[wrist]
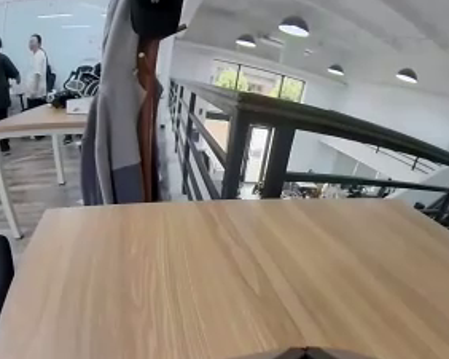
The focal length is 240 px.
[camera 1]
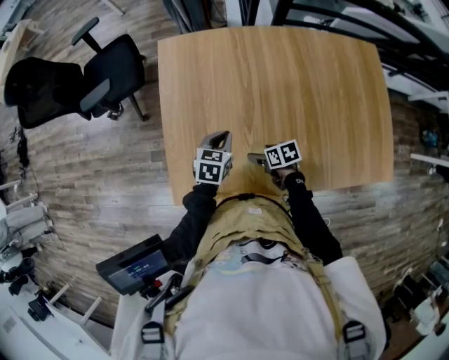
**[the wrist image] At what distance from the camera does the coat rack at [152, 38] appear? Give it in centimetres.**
Roughly 72.4 cm

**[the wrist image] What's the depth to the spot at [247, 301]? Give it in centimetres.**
Roughly 31.9 cm

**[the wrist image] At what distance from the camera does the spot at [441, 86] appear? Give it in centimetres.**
Roughly 410.1 cm

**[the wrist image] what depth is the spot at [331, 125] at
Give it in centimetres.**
Roughly 76.1 cm

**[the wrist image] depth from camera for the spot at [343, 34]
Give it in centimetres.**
Roughly 555.3 cm

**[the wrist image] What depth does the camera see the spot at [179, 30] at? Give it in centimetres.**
Roughly 73.6 cm

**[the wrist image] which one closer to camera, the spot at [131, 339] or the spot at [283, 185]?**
The spot at [131, 339]

